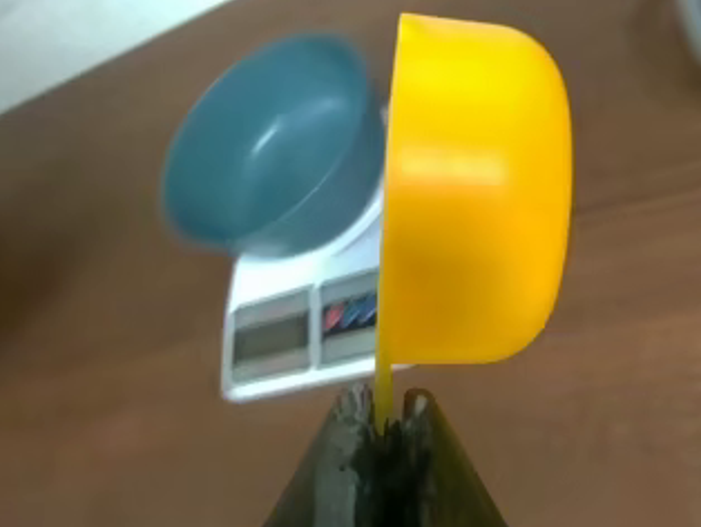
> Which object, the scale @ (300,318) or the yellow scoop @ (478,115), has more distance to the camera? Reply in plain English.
The scale is further away.
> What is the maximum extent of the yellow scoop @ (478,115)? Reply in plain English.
I make the yellow scoop @ (478,115) about 5.0 cm.
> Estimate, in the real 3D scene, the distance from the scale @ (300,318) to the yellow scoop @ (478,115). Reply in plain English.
~40.7 cm
